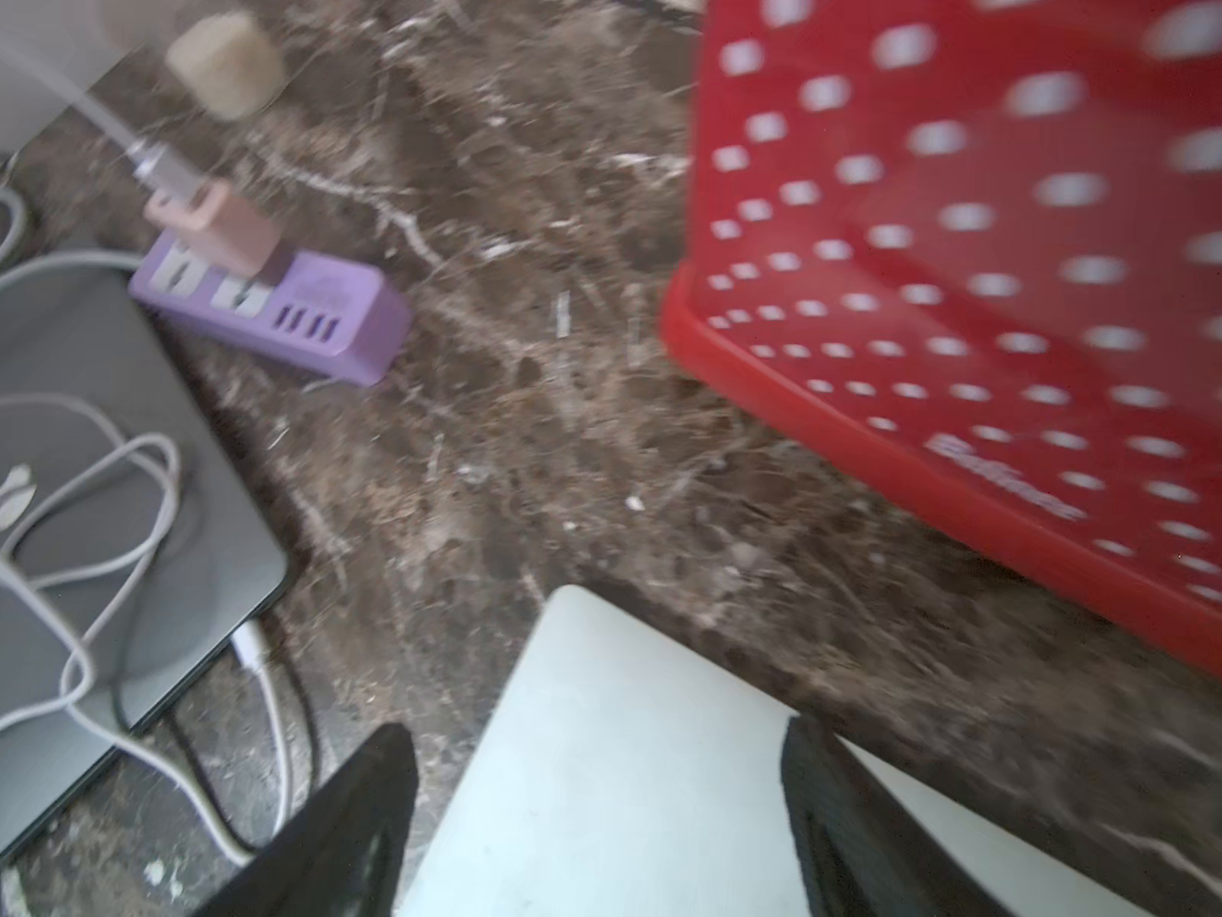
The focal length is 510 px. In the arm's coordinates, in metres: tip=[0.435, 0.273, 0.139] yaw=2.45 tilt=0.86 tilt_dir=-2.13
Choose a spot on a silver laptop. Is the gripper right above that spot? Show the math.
Silver laptop: at (621, 793)
Spot straight below the gripper: (640, 713)
Gap right in the picture ≈ -0.007 m
Gap up in the picture ≈ -0.026 m
Picture right, in the arm's axes = (cos(yaw), sin(yaw)) = (cos(2.45), sin(2.45)) = (-0.770, 0.638)
Picture up, in the arm's axes = (-sin(yaw), cos(yaw)) = (-0.638, -0.770)
Move = gap right · picture right + gap up · picture up = -0.007 · (-0.770, 0.638) + (-0.026) · (-0.638, -0.770) = (0.022, 0.016) m
Goal = tip + move = (0.435, 0.273) + (0.022, 0.016) = (0.457, 0.289) m
Length of the move = √(0.022² + 0.016²) = 0.027 m
Lined up (within 0.02 m)? 0.027 ≥ 0.02, so no
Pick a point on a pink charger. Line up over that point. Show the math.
Pink charger: at (224, 226)
Spot straight below the gripper: (640, 713)
Gap right in the picture ≈ -0.184 m
Gap up in the picture ≈ 0.189 m
Picture right, in the arm's axes = (cos(yaw), sin(yaw)) = (cos(2.45), sin(2.45)) = (-0.770, 0.638)
Picture up, in the arm's axes = (-sin(yaw), cos(yaw)) = (-0.638, -0.770)
Move = gap right · picture right + gap up · picture up = -0.184 · (-0.770, 0.638) + 0.189 · (-0.638, -0.770) = (0.021, -0.263) m
Goal = tip + move = (0.435, 0.273) + (0.021, -0.263) = (0.456, 0.010) m
Length of the move = √(0.021² + (-0.263)²) = 0.264 m
Already lined up (within 0.02 m)? 0.264 ≥ 0.02, so no
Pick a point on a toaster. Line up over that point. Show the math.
Toaster: at (1016, 277)
Spot straight below the gripper: (640, 713)
Gap right in the picture ≈ 0.090 m
Gap up in the picture ≈ 0.085 m
Picture right, in the arm's axes = (cos(yaw), sin(yaw)) = (cos(2.45), sin(2.45)) = (-0.770, 0.638)
Picture up, in the arm's axes = (-sin(yaw), cos(yaw)) = (-0.638, -0.770)
Move = gap right · picture right + gap up · picture up = 0.090 · (-0.770, 0.638) + 0.085 · (-0.638, -0.770) = (-0.124, -0.008) m
Goal = tip + move = (0.435, 0.273) + (-0.124, -0.008) = (0.311, 0.265) m
Length of the move = √((-0.124)² + (-0.008)²) = 0.124 m
Already lined up (within 0.02 m)? 0.124 ≥ 0.02, so no
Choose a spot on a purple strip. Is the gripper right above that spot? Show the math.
Purple strip: at (334, 325)
Spot straight below the gripper: (640, 713)
Gap right in the picture ≈ -0.148 m
Gap up in the picture ≈ 0.162 m
Picture right, in the arm's axes = (cos(yaw), sin(yaw)) = (cos(2.45), sin(2.45)) = (-0.770, 0.638)
Picture up, in the arm's axes = (-sin(yaw), cos(yaw)) = (-0.638, -0.770)
Move = gap right · picture right + gap up · picture up = -0.148 · (-0.770, 0.638) + 0.162 · (-0.638, -0.770) = (0.011, -0.219) m
Goal = tip + move = (0.435, 0.273) + (0.011, -0.219) = (0.446, 0.054) m
Length of the move = √(0.011² + (-0.219)²) = 0.219 m
Lined up (within 0.02 m)? 0.219 ≥ 0.02, so no
